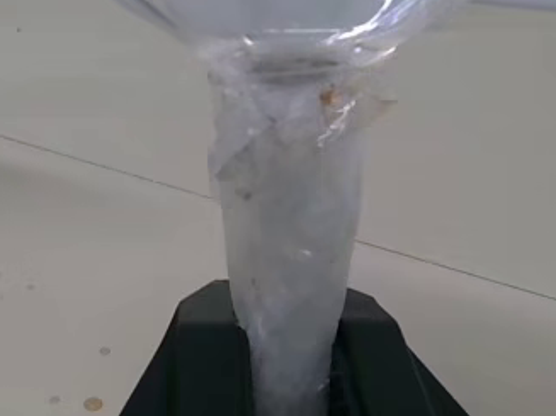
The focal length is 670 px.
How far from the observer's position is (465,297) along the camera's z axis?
0.649 ft

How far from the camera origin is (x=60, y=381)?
0.523 feet

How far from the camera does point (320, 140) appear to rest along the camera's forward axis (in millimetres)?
68

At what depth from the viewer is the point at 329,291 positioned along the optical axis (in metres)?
0.072

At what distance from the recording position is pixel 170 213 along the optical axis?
9.21 inches

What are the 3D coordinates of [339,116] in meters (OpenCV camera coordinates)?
(0.006, -0.009, 0.069)

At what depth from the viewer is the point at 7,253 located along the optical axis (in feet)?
0.685

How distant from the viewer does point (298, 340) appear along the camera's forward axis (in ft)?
0.235

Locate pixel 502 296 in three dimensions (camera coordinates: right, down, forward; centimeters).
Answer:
(6.4, 2.6, 20.0)

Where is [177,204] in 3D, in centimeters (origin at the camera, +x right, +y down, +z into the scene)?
(-3.6, -0.1, 23.9)

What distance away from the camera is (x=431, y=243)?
224 millimetres

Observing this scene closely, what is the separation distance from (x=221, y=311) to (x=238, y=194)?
0.015 meters

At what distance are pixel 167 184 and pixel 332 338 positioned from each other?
0.186 m

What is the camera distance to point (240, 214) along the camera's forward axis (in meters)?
0.071
